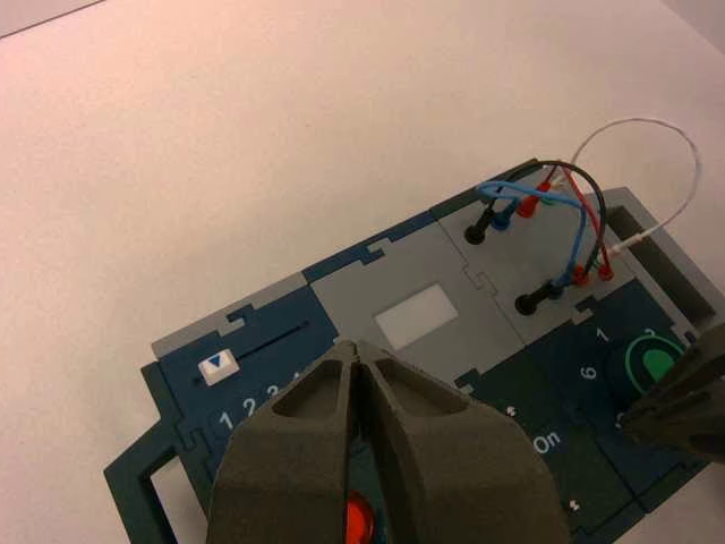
the spot at x=20, y=478 depth estimate (inches)	12
estimated 3D distance, the spot at x=620, y=111 to the spot at x=440, y=109 (inches)	8
depth at the spot at x=681, y=59 (inches)	22
